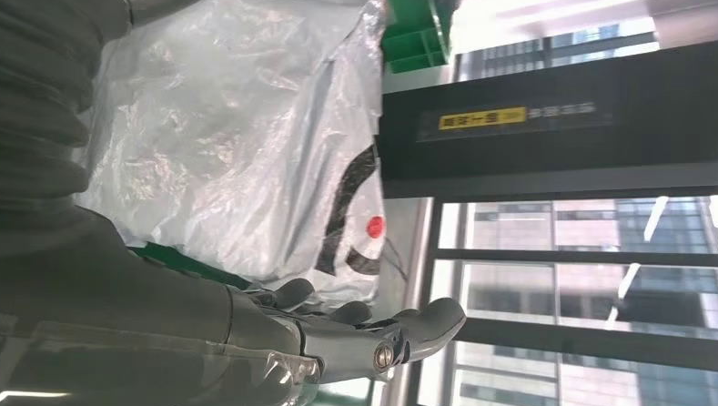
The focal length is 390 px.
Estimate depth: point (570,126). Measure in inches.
roughly 15.5 inches

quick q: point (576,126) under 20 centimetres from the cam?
no

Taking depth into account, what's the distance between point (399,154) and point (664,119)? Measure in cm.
roughly 25.5 centimetres

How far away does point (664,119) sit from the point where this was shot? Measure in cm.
roughly 35.9 centimetres

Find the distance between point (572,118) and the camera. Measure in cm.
roughly 39.7 centimetres

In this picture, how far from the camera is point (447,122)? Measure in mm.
roughly 458 millimetres

